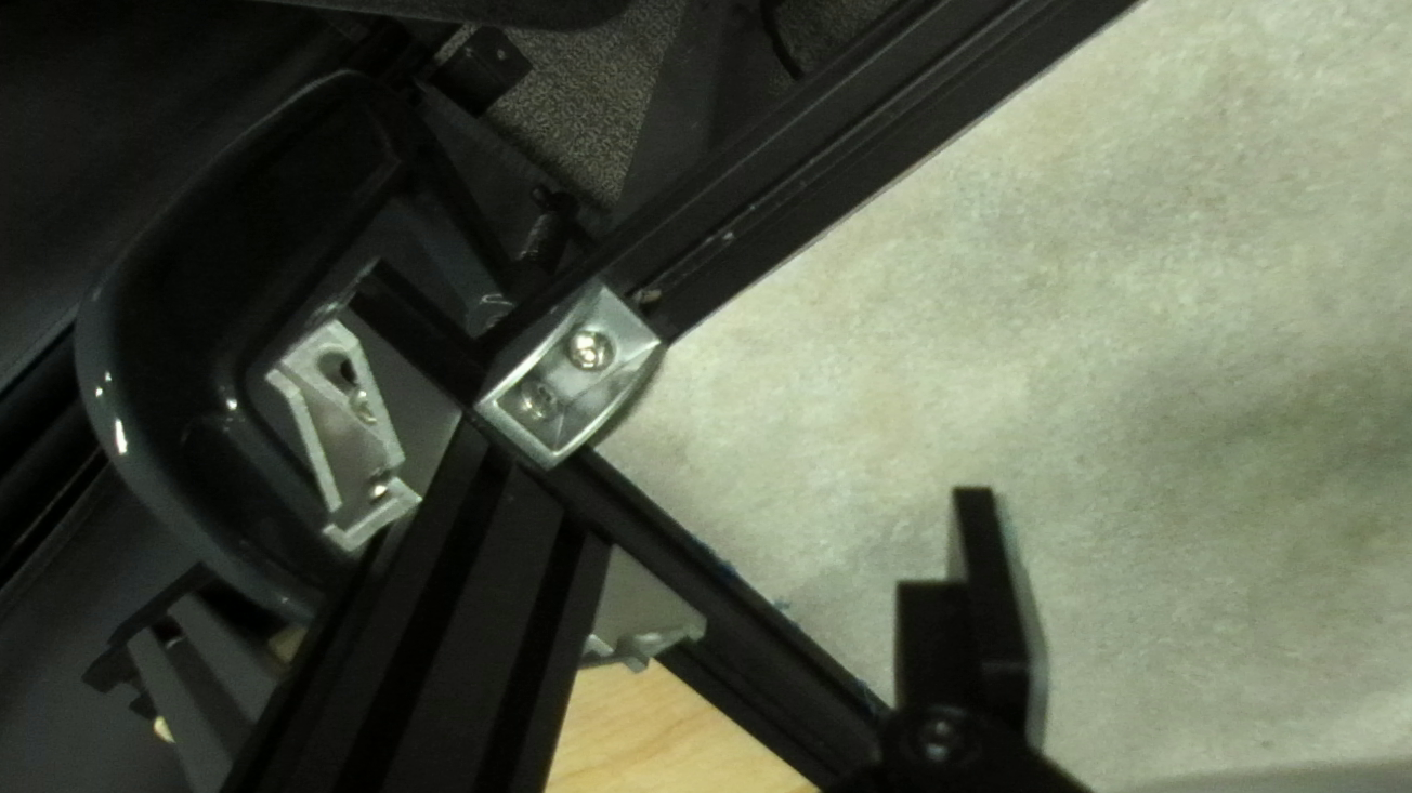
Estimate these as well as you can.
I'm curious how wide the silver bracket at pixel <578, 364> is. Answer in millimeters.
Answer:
23 mm
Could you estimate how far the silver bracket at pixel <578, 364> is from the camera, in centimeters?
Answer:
22.6 cm
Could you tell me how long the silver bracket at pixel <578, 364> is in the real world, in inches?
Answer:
1.4 in
